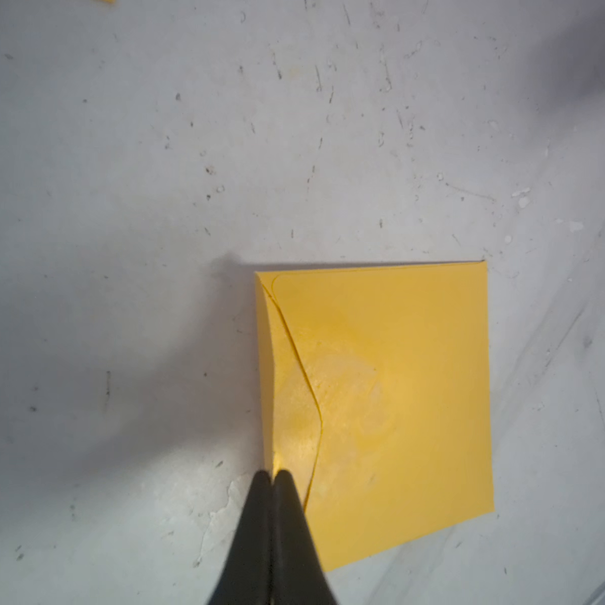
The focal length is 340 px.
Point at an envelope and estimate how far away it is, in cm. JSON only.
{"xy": [402, 392], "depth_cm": 14.2}
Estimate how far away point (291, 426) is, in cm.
12.8
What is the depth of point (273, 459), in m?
0.128
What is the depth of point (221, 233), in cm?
12.3
